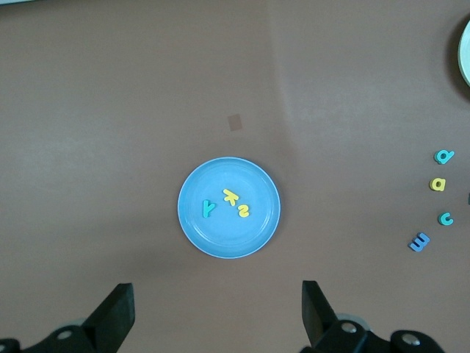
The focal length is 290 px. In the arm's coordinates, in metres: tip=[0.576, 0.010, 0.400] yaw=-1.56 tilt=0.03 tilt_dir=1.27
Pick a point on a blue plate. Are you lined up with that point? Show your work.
Blue plate: pixel (229, 235)
Spot straight below the gripper: (238, 195)
Error right in the picture ~ -0.020 m
Error up in the picture ~ -0.082 m
Picture right, in the arm's axes = (cos(yaw), sin(yaw)) = (cos(-1.56), sin(-1.56)) = (0.011, -1.000)
Picture up, in the arm's axes = (-sin(yaw), cos(yaw)) = (1.000, 0.011)
Move = error right * picture right + error up * picture up = -0.020 * (0.011, -1.000) + (-0.082) * (1.000, 0.011) = (-0.082, 0.019) m
Goal = tip + move = (0.576, 0.010) + (-0.082, 0.019) = (0.494, 0.029) m
Distance to move = sqrt((-0.082)**2 + 0.019**2) = 0.084 m
Lined up (within 0.02 m)? 0.084 >= 0.02, so no
